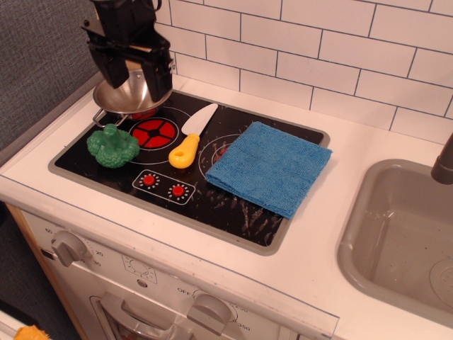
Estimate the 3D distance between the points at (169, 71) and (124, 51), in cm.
5.3
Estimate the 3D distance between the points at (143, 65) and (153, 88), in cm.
2.6
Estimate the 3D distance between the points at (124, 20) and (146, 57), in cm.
4.0
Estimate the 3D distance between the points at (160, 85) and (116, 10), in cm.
7.8
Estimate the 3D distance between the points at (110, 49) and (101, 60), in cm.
1.4
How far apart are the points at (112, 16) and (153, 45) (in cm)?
4.2
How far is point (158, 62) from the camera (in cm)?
39.7
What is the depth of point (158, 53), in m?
0.395
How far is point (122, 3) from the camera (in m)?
0.370
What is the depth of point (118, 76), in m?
0.456
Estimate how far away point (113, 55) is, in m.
0.428
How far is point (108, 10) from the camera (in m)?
0.374
